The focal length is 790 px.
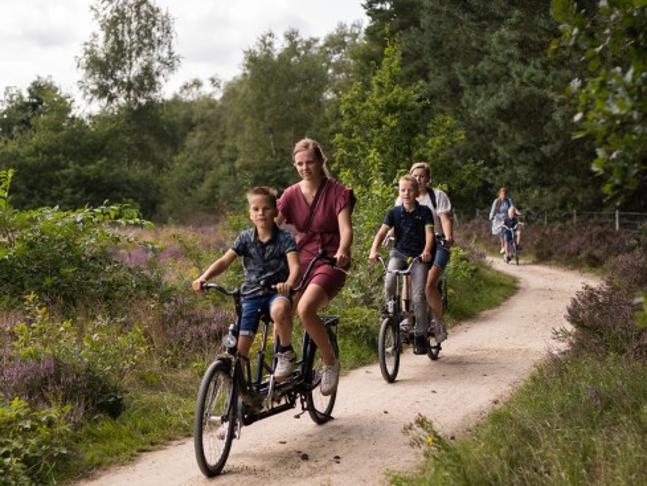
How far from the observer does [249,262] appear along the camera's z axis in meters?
6.17

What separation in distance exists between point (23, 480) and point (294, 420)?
2544 mm

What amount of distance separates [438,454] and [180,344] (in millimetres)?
4976

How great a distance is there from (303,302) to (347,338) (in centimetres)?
433

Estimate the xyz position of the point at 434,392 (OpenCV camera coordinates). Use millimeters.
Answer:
(1123, 1517, 8069)

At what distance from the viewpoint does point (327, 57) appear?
65956 millimetres

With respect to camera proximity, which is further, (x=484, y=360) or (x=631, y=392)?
(x=484, y=360)

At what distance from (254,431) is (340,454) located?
1.08 metres

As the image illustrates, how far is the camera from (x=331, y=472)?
5786 millimetres

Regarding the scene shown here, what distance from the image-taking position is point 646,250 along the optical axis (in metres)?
19.0

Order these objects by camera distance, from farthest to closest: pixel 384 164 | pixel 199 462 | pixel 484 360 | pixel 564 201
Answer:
pixel 564 201, pixel 384 164, pixel 484 360, pixel 199 462

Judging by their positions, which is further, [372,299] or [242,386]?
[372,299]

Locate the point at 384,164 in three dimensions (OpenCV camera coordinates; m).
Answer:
(1.68, -2.17, 22.07)

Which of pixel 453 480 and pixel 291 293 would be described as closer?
pixel 453 480

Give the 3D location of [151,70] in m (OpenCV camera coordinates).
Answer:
(-9.97, -9.98, 45.09)

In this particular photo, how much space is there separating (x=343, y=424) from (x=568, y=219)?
23.7 m

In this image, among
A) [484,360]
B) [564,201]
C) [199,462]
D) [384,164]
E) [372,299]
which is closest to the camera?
[199,462]

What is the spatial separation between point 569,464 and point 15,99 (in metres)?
44.5

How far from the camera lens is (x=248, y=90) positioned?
5579 cm

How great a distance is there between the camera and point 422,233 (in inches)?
361

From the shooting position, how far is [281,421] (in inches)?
284

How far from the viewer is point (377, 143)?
22.1 m

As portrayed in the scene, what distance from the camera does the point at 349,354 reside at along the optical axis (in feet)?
32.7
